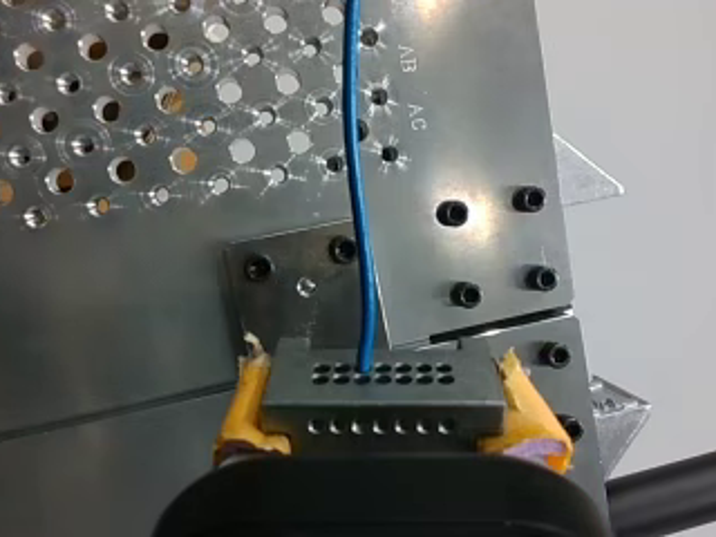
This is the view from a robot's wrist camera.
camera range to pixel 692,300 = 30.4 cm
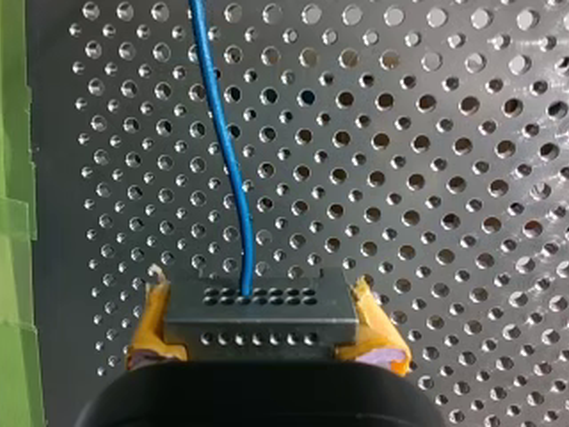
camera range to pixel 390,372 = 8.5 cm
